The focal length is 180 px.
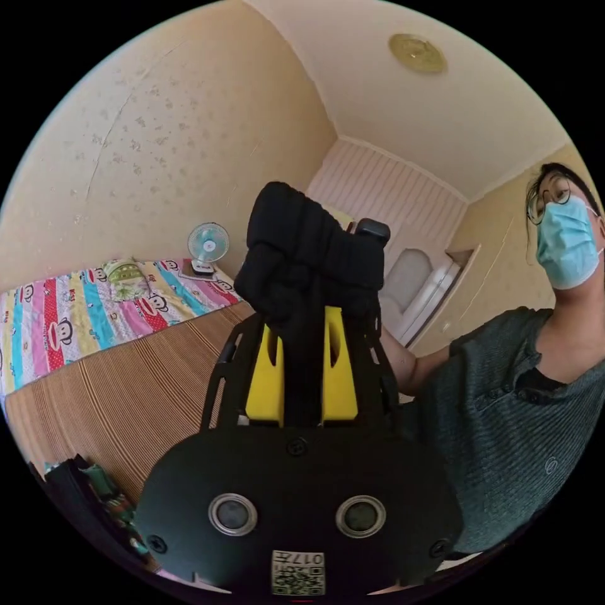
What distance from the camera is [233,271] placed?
2323mm

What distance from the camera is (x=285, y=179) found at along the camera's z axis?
207.3cm

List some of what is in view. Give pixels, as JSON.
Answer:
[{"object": "black pants", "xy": [309, 265]}]
